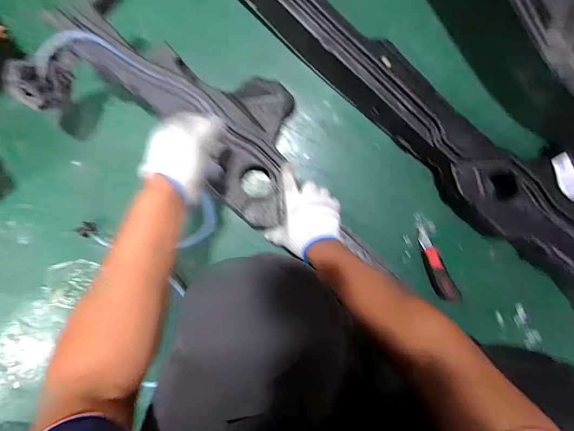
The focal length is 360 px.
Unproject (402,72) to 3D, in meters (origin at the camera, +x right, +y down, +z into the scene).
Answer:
(0.220, -0.271, 0.682)

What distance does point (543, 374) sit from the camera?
417mm

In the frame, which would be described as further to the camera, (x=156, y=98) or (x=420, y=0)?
(x=420, y=0)

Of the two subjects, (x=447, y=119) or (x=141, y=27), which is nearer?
(x=447, y=119)

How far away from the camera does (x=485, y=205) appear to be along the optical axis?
691mm

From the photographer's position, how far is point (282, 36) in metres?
0.71

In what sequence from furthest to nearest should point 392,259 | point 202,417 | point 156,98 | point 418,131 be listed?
point 392,259
point 418,131
point 156,98
point 202,417

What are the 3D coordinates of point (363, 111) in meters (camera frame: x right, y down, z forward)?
(0.152, -0.207, 0.714)

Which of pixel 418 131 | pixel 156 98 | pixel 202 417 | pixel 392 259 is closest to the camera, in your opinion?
pixel 202 417

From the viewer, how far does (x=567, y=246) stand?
2.189ft

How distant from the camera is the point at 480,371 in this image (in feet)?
1.19

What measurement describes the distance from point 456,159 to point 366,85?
0.22m

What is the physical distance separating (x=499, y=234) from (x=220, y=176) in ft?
1.81

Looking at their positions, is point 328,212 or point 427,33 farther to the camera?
point 427,33

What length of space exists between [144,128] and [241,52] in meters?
0.25

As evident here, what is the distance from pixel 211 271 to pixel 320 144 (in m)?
0.45

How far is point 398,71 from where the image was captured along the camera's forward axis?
2.247ft

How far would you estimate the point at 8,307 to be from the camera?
723 mm

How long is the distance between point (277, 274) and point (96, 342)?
195 mm

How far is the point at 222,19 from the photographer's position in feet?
2.37

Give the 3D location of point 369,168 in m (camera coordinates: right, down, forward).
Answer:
(0.169, -0.097, 0.734)

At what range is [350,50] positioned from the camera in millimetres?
659

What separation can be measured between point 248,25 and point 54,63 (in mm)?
356
